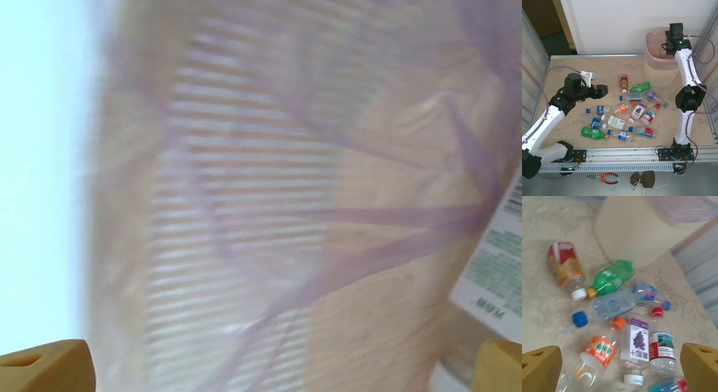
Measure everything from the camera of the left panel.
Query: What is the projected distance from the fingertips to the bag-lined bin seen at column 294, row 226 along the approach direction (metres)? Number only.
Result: 0.096
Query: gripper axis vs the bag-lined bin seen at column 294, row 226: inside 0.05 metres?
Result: yes
